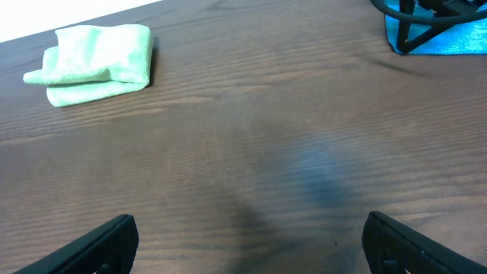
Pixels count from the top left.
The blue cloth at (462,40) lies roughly 13 inches from the fingertips.
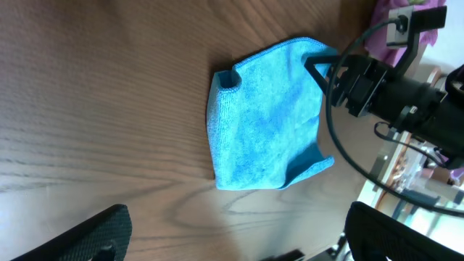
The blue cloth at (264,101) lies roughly 9 inches from the fingertips.
